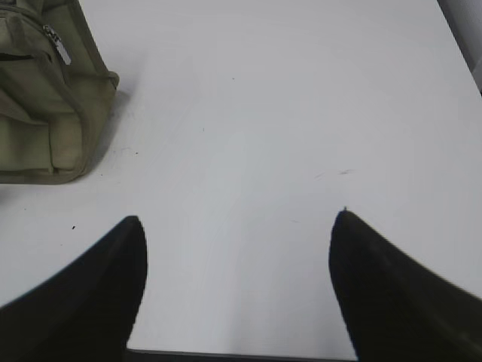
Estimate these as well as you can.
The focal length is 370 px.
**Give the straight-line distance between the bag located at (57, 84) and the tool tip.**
about 0.287 m

